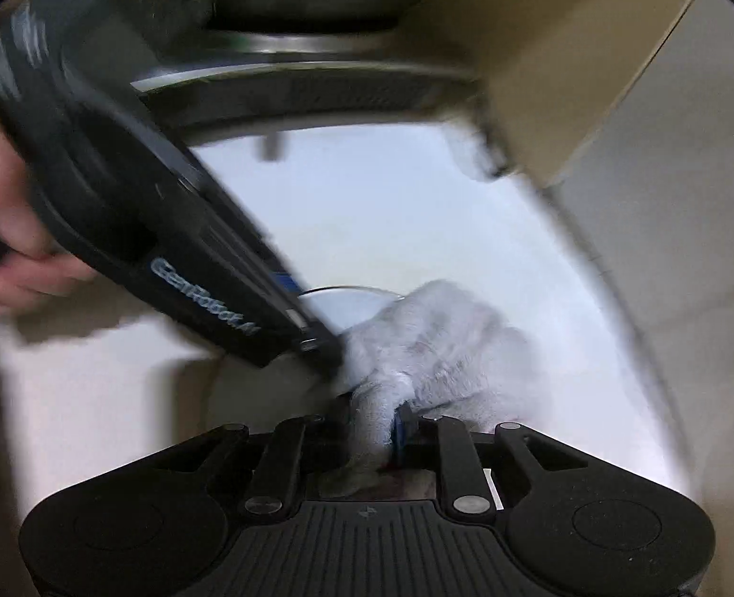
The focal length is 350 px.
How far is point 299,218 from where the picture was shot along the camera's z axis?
0.249 m

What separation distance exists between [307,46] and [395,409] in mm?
262

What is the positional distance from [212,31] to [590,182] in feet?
1.222

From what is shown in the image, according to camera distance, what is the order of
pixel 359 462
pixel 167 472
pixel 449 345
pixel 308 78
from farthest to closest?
pixel 308 78 > pixel 449 345 > pixel 359 462 > pixel 167 472

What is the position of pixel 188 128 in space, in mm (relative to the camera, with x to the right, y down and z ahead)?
(-150, -147, 251)

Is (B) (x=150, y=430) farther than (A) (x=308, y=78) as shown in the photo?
No

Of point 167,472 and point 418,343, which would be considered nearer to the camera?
point 167,472

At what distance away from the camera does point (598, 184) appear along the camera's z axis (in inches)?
11.57

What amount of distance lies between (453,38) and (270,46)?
276 millimetres

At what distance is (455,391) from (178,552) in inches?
4.20

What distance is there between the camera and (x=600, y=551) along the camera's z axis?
3.7cm

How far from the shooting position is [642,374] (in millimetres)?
279

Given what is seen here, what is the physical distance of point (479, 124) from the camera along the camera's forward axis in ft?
1.285

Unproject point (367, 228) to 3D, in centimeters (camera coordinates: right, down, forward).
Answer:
(0.1, -5.2, 26.1)

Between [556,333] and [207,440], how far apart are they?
0.275m

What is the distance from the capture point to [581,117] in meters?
0.279

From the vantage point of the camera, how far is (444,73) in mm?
277

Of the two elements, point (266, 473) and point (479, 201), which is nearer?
point (266, 473)

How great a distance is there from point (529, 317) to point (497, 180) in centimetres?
16.5

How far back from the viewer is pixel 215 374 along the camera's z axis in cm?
17.9

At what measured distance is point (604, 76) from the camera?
0.236 m

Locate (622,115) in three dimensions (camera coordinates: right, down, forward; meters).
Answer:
(0.243, -0.176, 0.239)

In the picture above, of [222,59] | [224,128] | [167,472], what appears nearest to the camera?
[167,472]
